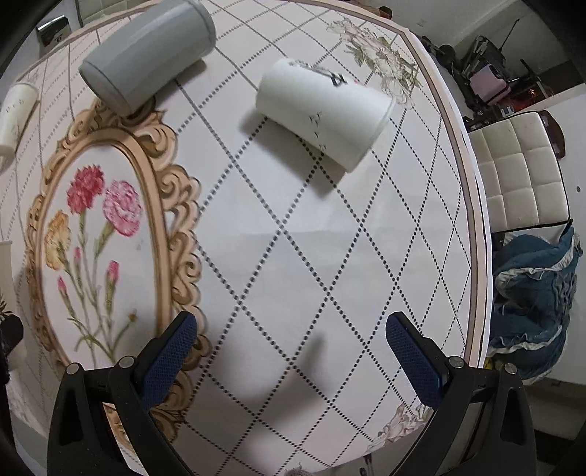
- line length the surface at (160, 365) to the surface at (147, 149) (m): 0.16
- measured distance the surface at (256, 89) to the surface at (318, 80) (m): 0.08
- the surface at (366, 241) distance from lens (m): 0.18
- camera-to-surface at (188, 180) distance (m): 0.15
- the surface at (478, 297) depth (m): 0.22
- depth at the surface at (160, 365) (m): 0.07
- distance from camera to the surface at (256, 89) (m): 0.17
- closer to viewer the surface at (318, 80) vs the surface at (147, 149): surface at (318, 80)
